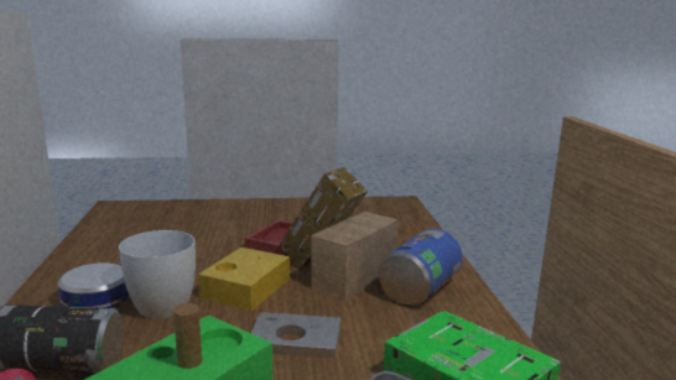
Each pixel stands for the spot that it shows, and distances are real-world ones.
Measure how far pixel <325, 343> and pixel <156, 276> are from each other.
21.1 cm
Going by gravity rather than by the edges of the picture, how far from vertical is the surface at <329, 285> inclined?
0°
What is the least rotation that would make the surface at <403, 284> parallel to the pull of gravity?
0°
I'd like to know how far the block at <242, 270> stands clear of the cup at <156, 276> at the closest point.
0.8 cm
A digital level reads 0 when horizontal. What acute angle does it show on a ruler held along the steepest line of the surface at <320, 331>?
4°
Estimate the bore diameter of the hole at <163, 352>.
2.0 cm
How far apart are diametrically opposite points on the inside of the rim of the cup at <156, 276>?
8.7 cm
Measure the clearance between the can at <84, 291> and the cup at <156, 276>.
1.0 cm
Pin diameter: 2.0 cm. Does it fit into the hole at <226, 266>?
Yes
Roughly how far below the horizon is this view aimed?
17°
